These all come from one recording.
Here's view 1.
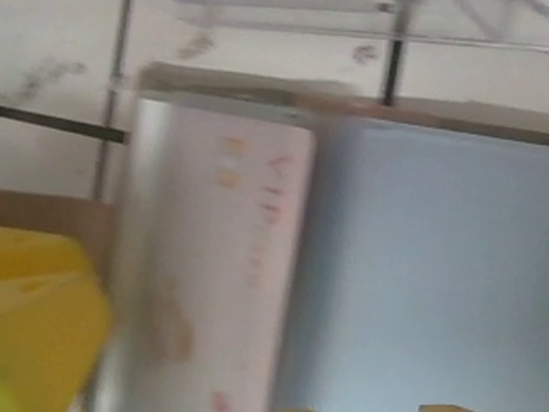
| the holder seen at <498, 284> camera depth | 13 centimeters. |
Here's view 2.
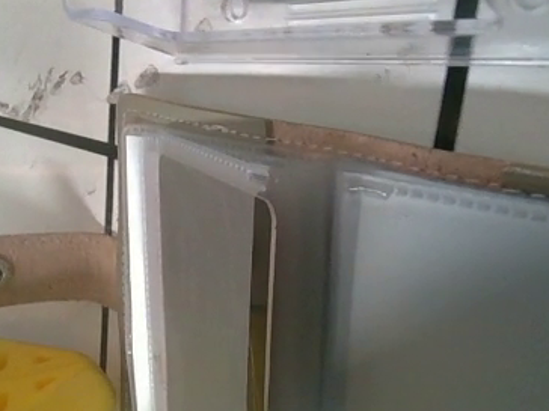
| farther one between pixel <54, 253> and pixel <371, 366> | Pixel <54, 253>. |
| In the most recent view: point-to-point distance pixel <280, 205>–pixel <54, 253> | 9 centimeters. |
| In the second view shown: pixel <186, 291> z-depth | 13 centimeters. |
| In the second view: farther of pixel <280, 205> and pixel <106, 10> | Pixel <106, 10>. |
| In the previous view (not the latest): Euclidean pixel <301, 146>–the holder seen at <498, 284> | 6 centimeters. |
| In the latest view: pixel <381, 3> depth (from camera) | 10 centimeters. |
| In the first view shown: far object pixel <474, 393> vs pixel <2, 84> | Pixel <2, 84>. |
